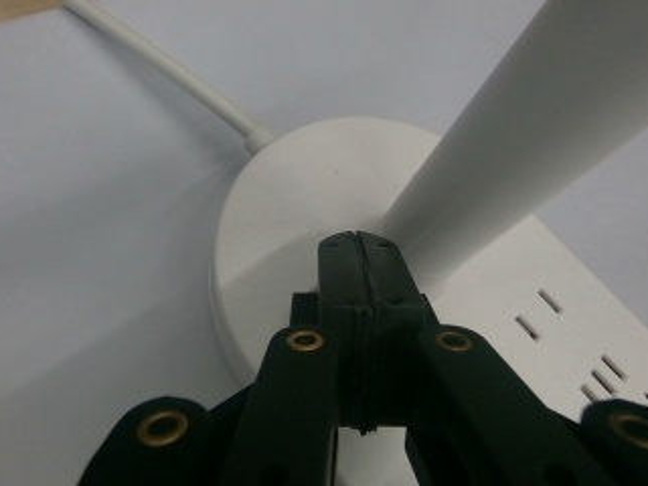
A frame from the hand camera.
the slanted white stem at pixel 533,130 compared to the spot at 79,169, nearer	The slanted white stem at pixel 533,130
camera-nearest of the spot at 156,140 and the spot at 57,341	The spot at 57,341
the spot at 116,410 compared to the spot at 543,181, nearer	The spot at 543,181
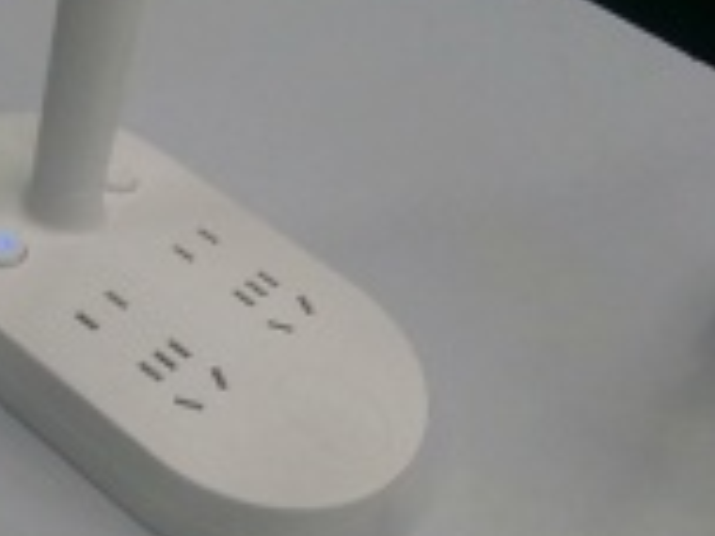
the base button at pixel 2,246 compared to the spot at 576,472, nearer	The base button at pixel 2,246
camera-nearest of the spot at 651,439 and the spot at 143,505	The spot at 143,505
the spot at 486,63 compared to the spot at 261,256, nearer	The spot at 261,256
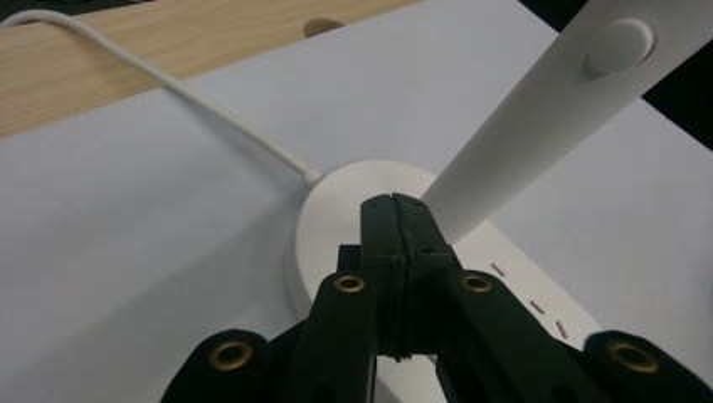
the spot at 446,227 compared to the spot at 214,173, nearer	The spot at 446,227
camera-nearest of the spot at 675,348 and the spot at 555,34	The spot at 675,348
the spot at 89,356 compared to the spot at 180,188, nearer	The spot at 89,356
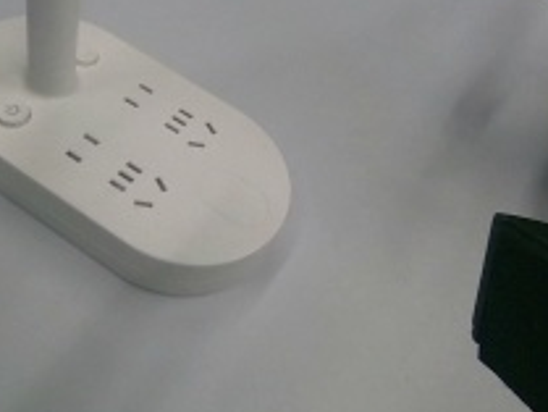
the round button at pixel 9,114 compared to the spot at 108,9, nearer	The round button at pixel 9,114
